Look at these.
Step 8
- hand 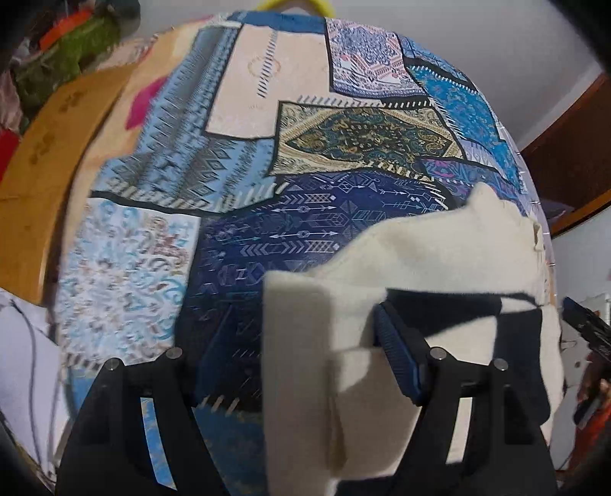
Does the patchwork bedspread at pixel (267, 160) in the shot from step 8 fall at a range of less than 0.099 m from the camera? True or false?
false
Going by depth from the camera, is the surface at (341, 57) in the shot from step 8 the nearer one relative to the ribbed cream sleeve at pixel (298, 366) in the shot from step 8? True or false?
false
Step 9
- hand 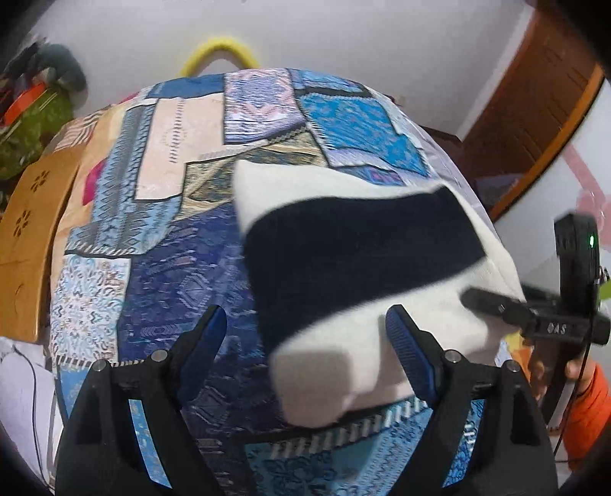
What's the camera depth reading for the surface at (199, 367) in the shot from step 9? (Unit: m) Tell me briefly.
0.076 m.
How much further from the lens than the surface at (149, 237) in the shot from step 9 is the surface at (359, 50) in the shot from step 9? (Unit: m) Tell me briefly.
The surface at (359, 50) in the shot from step 9 sits 0.791 m further back.
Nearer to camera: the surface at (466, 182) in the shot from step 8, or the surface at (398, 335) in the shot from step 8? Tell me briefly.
The surface at (398, 335) in the shot from step 8 sits closer.
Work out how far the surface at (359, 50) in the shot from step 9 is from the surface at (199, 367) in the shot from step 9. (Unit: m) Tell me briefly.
~1.634 m
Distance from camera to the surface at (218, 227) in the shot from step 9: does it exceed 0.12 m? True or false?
true
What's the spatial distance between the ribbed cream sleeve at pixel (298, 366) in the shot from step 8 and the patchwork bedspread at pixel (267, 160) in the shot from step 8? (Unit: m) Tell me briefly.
Approximately 0.213 m.
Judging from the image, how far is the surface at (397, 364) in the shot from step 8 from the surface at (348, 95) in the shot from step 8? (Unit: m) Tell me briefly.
My estimate is 0.370 m.
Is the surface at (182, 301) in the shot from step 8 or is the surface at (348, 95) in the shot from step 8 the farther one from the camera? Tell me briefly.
The surface at (348, 95) in the shot from step 8, by depth.
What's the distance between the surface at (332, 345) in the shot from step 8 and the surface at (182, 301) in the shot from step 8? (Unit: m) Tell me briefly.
Around 0.115 m, point to point.
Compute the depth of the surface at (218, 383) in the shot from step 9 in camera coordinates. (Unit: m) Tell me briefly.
Roughly 0.153 m.
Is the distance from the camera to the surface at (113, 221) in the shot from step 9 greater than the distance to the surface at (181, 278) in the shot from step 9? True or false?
true
